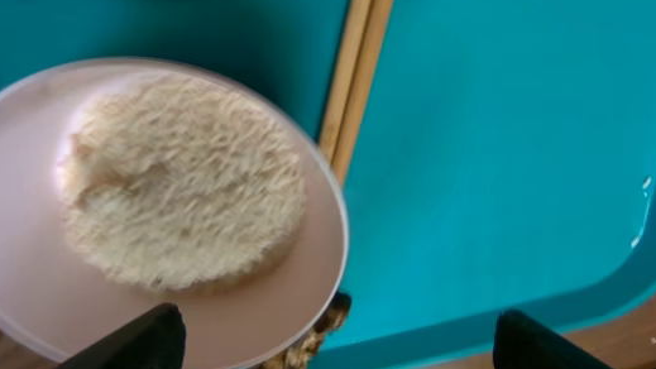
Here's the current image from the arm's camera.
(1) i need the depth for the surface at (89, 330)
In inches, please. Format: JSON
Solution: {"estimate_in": 6.2}
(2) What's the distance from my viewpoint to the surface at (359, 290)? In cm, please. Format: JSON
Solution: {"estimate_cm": 21.1}
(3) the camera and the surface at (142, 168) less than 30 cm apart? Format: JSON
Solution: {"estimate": true}
